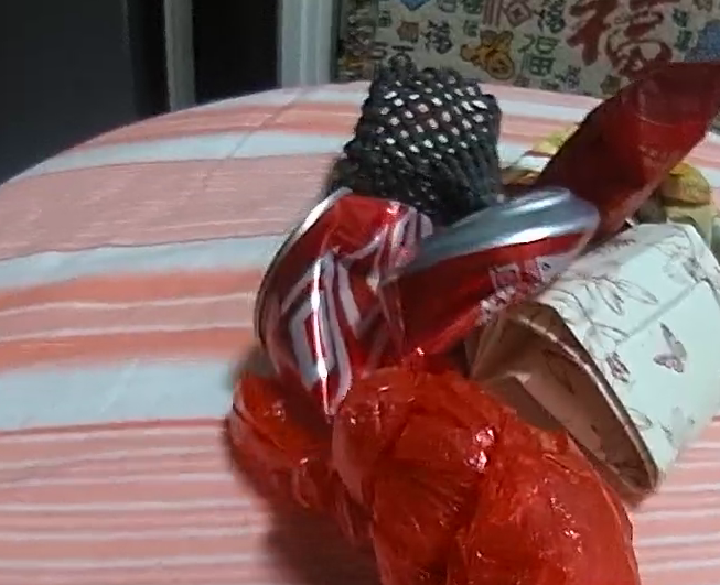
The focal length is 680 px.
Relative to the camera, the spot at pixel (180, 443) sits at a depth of 0.191 m.
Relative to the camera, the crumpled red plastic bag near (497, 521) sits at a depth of 0.096 m.
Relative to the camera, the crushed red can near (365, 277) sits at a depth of 0.175 m.
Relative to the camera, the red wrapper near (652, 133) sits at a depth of 0.172 m.
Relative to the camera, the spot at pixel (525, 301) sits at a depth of 0.175 m.
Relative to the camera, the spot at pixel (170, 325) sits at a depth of 0.236 m.
